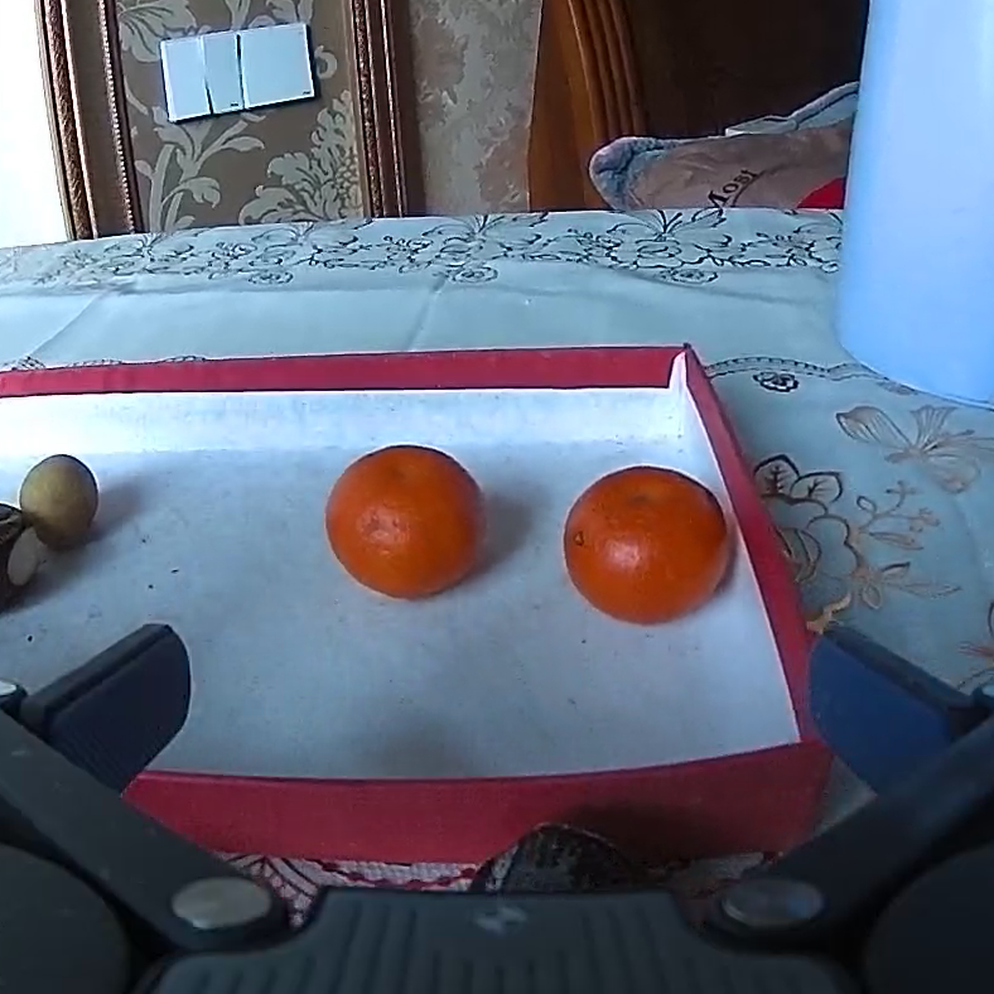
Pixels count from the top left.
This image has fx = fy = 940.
**In this image, would the orange near (649, 536) be right or left of the small yellow fruit near (59, 496)?**
Right

**width of the orange near (649, 536) less than 10 centimetres?**
Yes

